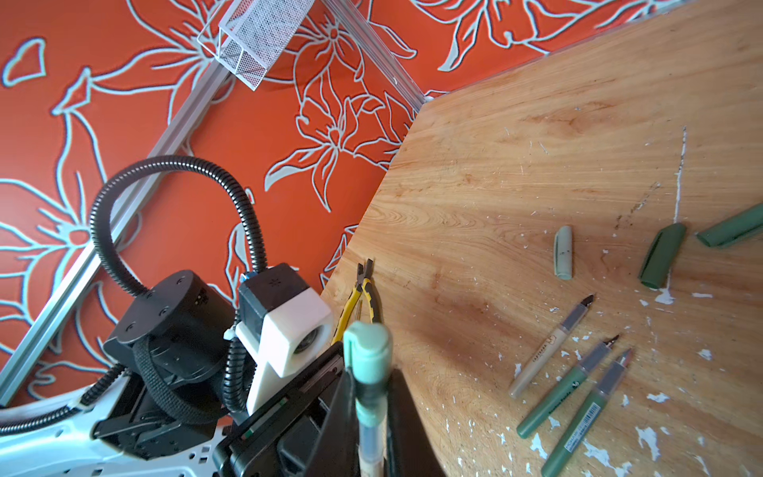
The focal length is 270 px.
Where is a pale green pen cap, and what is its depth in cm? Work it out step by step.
Position in the image: (562, 241)
Endpoints: (563, 226), (563, 279)
Span in pixels = 279 − 226 = 53 px
Real span ≈ 5.9 cm
Distance = focal length × real span ÷ span in pixels = 270 × 5.9 ÷ 53 = 30.1 cm
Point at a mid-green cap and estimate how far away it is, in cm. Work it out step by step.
Position in the image: (666, 244)
Endpoints: (647, 287), (674, 223)
Span in pixels = √((674 − 647)² + (287 − 223)²) = 69 px
Real span ≈ 6.1 cm
Distance = focal length × real span ÷ span in pixels = 270 × 6.1 ÷ 69 = 23.9 cm
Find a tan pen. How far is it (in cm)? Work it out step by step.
Position in the image: (552, 343)
Endpoints: (509, 394), (593, 295)
Span in pixels = √((593 − 509)² + (394 − 295)²) = 130 px
Real span ≈ 12.4 cm
Distance = focal length × real span ÷ span in pixels = 270 × 12.4 ÷ 130 = 25.8 cm
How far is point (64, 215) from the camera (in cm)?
46.8
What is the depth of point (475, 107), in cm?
57.0
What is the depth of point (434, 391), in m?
0.34
